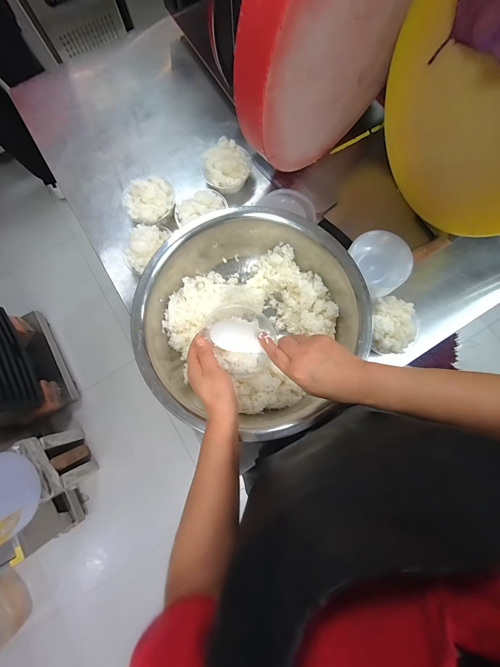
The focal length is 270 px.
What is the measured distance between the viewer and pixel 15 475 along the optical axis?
0.848 meters

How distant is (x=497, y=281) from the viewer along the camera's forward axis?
59.1cm

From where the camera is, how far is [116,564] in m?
1.199

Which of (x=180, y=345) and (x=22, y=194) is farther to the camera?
(x=22, y=194)

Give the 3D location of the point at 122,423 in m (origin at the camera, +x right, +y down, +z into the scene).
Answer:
(-0.632, 0.448, 1.349)

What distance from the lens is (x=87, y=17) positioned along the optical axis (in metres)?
1.121

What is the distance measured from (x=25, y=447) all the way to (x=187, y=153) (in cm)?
111.7

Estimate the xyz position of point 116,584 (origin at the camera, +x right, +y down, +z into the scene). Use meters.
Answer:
(-0.585, 1.095, 1.187)

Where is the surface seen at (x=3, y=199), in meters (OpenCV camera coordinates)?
(-1.534, -0.835, 1.692)

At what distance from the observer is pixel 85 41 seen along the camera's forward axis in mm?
1172

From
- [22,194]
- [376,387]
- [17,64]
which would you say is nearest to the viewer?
[376,387]

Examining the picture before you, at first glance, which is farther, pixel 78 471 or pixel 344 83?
pixel 78 471

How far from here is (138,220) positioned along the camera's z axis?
1.899 feet

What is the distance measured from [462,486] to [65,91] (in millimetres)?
1064

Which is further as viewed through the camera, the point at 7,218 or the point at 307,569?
the point at 7,218

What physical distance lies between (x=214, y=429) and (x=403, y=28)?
73.2 cm

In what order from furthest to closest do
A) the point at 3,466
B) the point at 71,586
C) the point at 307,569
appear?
the point at 71,586 > the point at 3,466 > the point at 307,569

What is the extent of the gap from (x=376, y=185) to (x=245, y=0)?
1.584 feet

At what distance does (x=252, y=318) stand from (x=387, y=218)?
0.454 m

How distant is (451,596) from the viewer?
157 mm

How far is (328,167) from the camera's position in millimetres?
665

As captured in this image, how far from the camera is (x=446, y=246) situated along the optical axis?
1.909 ft

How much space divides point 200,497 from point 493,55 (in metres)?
0.690
